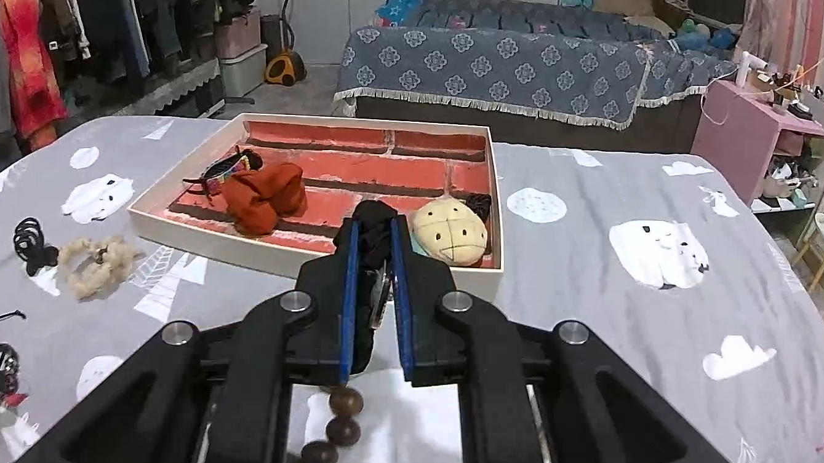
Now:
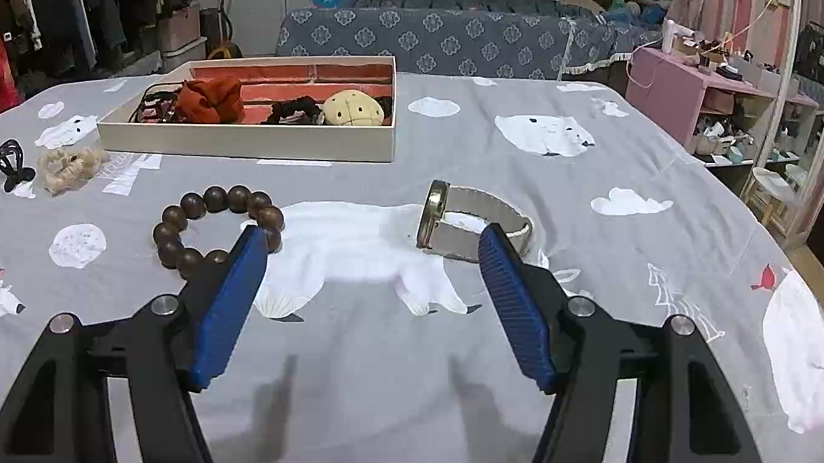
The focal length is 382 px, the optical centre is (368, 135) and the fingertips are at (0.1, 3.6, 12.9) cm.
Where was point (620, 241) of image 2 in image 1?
[724, 416]
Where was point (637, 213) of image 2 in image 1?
[743, 371]
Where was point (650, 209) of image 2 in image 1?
[755, 362]
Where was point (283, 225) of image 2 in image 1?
[362, 411]
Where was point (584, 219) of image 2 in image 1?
[697, 391]
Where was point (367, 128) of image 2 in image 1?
[474, 268]
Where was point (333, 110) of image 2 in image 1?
[429, 230]
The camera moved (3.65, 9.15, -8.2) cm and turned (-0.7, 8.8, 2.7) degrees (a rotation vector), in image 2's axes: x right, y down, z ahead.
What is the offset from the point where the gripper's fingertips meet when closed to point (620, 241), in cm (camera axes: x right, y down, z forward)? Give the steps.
Match in image 1: (724, 416)
Lens distortion: too large to triangulate
Estimated depth: about 22.0 cm
Right of the camera: about 17.9 cm
Down from the camera: about 7.5 cm
Offset = (right, down, depth) - fingertips = (17.9, 7.5, 22.0) - (0.1, 3.6, 12.9) = (17.8, 3.9, 9.1) cm
If I closed now, would that point be between the fingertips? no
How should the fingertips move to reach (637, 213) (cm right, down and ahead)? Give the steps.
Match in image 1: (743, 371)
Lens distortion: too large to triangulate
Estimated depth: about 24.4 cm
Right of the camera: about 21.4 cm
Down from the camera: about 6.2 cm
Offset = (right, down, depth) - fingertips = (21.4, 6.2, 24.4) - (0.1, 3.6, 12.9) = (21.3, 2.6, 11.5) cm
If I closed now, would that point be between the fingertips? no
